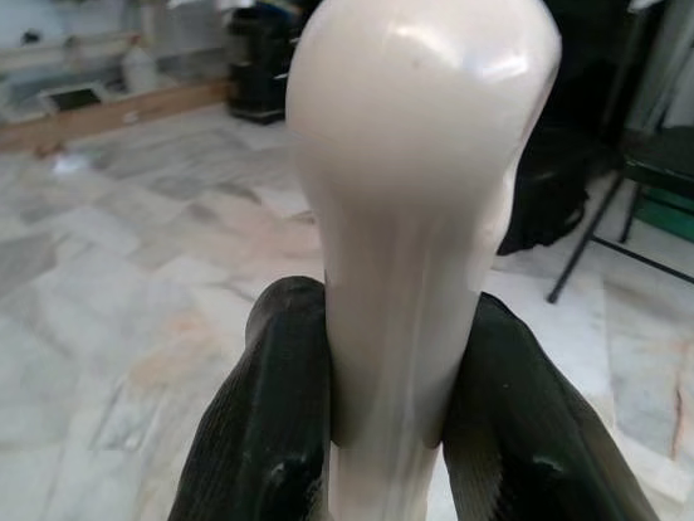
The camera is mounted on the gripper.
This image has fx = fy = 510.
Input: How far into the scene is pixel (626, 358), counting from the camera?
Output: The camera is 111.4 cm from pixel (626, 358).
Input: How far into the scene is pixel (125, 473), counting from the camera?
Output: The camera is 87.1 cm from pixel (125, 473).
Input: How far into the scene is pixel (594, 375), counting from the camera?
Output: The camera is 107.0 cm from pixel (594, 375).
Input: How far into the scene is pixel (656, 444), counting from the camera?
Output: The camera is 94.1 cm from pixel (656, 444).
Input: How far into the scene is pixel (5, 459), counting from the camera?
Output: The camera is 88.5 cm from pixel (5, 459).
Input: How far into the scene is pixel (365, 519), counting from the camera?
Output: The camera is 10.2 cm from pixel (365, 519).
